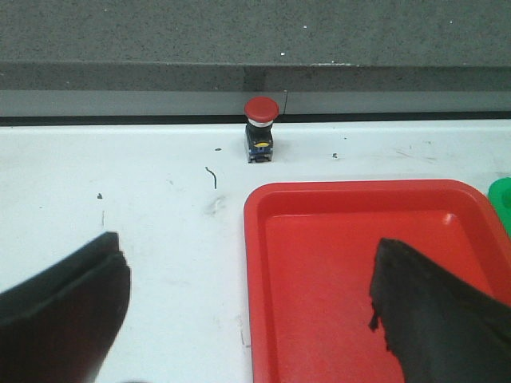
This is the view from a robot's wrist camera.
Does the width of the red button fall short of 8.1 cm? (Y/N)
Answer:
Y.
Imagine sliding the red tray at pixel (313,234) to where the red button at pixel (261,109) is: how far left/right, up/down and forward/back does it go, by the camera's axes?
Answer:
5.5 cm to the left, 13.5 cm up and 1.4 cm forward.
